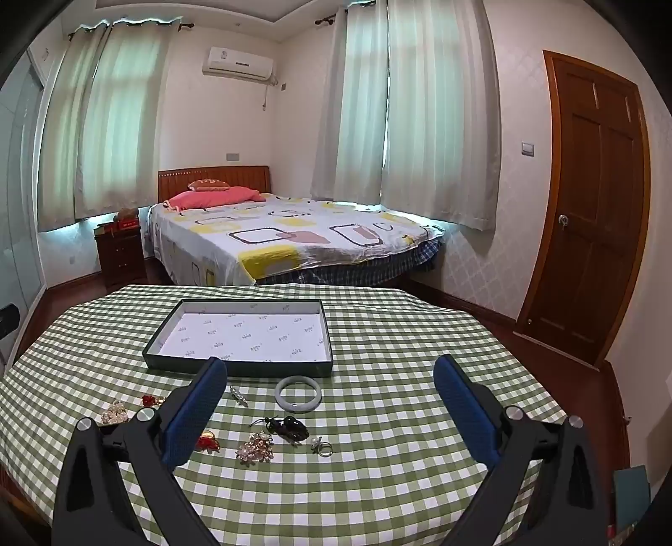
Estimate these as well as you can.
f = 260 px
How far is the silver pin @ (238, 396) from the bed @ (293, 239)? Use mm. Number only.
695
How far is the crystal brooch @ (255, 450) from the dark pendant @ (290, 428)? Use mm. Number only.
54
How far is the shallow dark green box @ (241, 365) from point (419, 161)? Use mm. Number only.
1723
